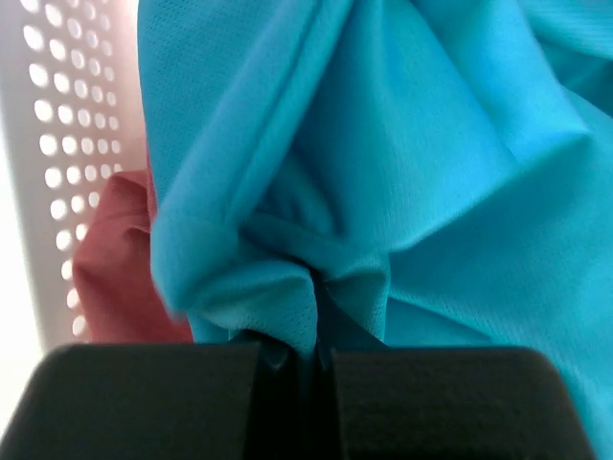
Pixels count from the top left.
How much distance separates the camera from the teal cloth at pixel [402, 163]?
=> ~10.6 centimetres
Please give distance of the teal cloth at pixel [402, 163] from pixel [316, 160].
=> ~2.5 centimetres
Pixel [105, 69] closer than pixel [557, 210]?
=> no
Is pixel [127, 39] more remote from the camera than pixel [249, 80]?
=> yes
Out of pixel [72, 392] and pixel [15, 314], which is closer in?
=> pixel [72, 392]
